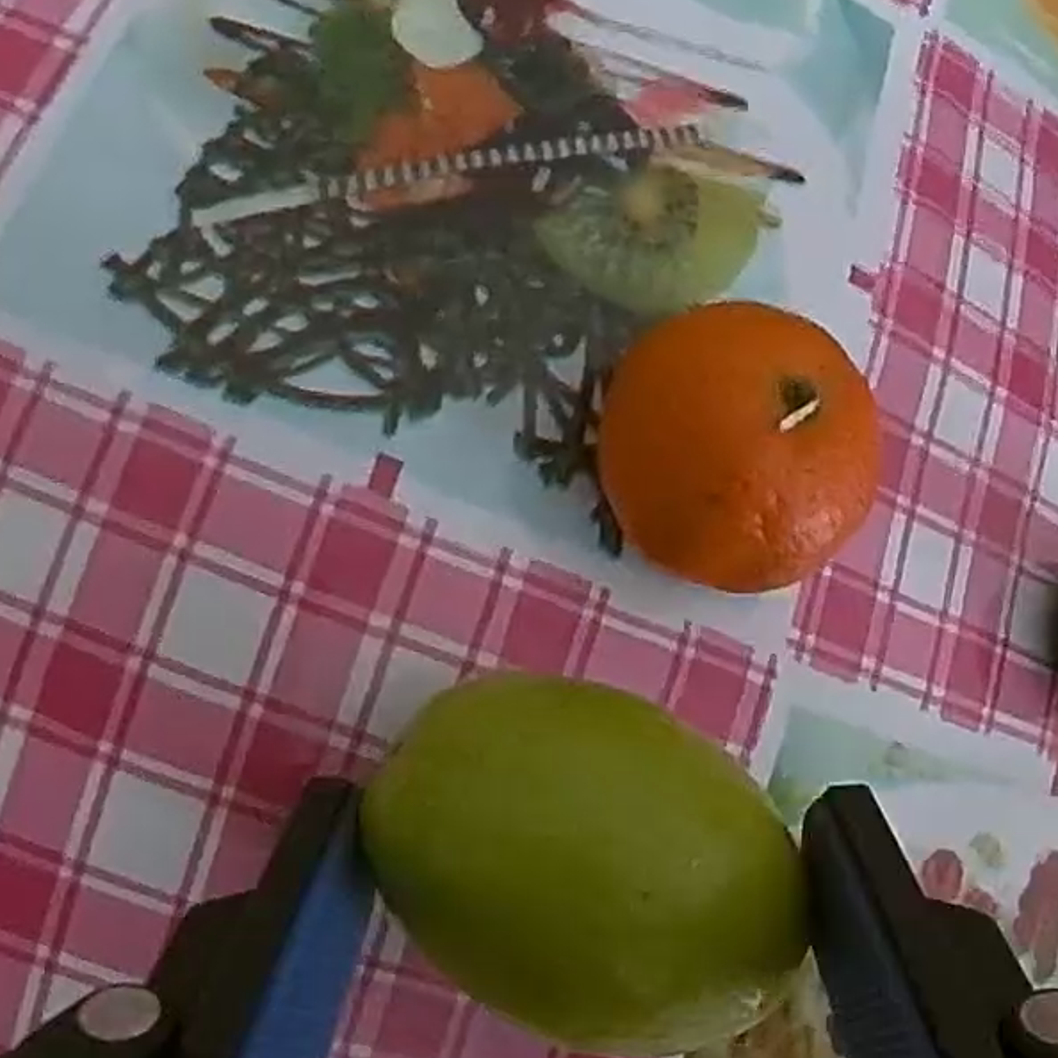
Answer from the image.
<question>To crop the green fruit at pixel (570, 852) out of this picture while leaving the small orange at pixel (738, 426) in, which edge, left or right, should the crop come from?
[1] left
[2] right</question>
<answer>[1]</answer>
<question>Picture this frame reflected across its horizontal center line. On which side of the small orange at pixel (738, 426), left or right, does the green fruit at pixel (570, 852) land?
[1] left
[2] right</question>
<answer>[1]</answer>
